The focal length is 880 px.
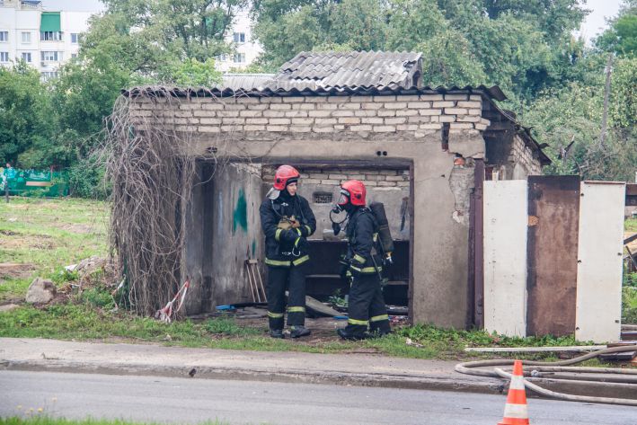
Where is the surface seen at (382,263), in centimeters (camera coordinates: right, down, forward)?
(80, 64, 1104)

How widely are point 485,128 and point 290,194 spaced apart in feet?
8.81

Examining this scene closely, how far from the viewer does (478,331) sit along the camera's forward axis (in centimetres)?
1109

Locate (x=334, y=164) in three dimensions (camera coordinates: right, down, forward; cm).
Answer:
(22, -64, 1181)

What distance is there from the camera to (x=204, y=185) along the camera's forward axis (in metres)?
13.3

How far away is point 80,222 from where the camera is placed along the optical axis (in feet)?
80.0

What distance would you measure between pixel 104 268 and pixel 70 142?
19455 millimetres

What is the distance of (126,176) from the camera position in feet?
38.3

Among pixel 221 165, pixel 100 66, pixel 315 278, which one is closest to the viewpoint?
pixel 221 165

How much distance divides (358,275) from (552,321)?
246 cm

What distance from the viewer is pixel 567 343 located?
10383 mm

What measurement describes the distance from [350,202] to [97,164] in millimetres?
3604

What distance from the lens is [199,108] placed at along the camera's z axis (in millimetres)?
12109

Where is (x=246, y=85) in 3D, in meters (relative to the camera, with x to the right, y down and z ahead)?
(-2.14, -3.78, 26.12)

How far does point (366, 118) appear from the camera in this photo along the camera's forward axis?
11.7m

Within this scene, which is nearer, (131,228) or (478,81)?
(131,228)

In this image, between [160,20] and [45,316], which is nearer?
[45,316]

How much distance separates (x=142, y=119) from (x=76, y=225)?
499 inches

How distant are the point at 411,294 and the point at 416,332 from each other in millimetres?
724

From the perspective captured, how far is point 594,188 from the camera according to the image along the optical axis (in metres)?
10.6

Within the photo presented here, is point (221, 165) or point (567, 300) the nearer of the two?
point (567, 300)

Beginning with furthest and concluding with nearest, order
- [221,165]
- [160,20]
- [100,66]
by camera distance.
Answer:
[160,20]
[100,66]
[221,165]

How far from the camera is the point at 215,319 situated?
12.4 m
